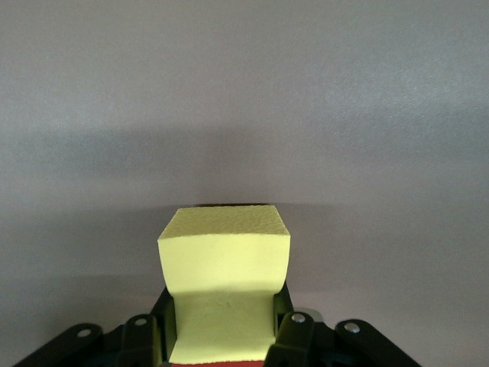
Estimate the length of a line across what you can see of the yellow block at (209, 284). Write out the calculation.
Real size ~ 5.2 cm
Edge pixels: (167, 287), (284, 281)
Apparent size = sqrt((284 - 167)**2 + (287 - 281)**2) = 117 px
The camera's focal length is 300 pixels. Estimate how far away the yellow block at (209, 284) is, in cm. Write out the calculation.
Distance from the camera = focal length * real size / apparent size = 300 * 5.2 / 117 = 13.3 cm
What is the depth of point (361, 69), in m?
0.18
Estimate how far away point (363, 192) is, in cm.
19.3
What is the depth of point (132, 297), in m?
0.22
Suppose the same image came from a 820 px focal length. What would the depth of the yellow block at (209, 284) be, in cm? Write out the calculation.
Distance from the camera = focal length * real size / apparent size = 820 * 5.2 / 117 = 36.4 cm
